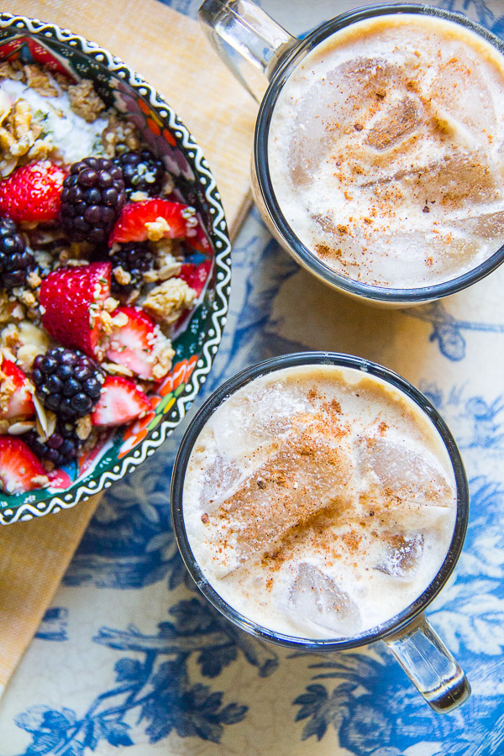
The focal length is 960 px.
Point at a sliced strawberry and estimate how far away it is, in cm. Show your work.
Pixel: (76, 306)
Edge pixels: (75, 348), (77, 265)
Apparent size = sqrt((77 - 75)^2 + (348 - 265)^2) = 83 px
Physical size: about 2.5 cm
Depth = focal length * physical size / apparent size = 960 * 2.5 / 83 = 28.9 cm
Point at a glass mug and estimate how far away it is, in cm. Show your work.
Pixel: (395, 629)
Edge pixels: (238, 375), (455, 705)
Apparent size = sqrt((455 - 238)^2 + (705 - 375)^2) = 395 px
Physical size: about 11.9 cm
Depth = focal length * physical size / apparent size = 960 * 11.9 / 395 = 28.9 cm
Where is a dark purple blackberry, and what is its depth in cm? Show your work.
Pixel: (91, 199)
Edge pixels: (82, 240), (101, 158)
Apparent size = sqrt((101 - 82)^2 + (240 - 158)^2) = 84 px
Physical size: about 2.5 cm
Depth = focal length * physical size / apparent size = 960 * 2.5 / 84 = 28.6 cm
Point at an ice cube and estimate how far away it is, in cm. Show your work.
Pixel: (283, 494)
Edge pixels: (216, 553), (347, 437)
Apparent size = sqrt((347 - 216)^2 + (553 - 437)^2) = 175 px
Physical size: about 5.1 cm
Depth = focal length * physical size / apparent size = 960 * 5.1 / 175 = 28.0 cm
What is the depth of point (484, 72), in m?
0.29
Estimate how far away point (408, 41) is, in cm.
28.9
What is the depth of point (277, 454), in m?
0.28
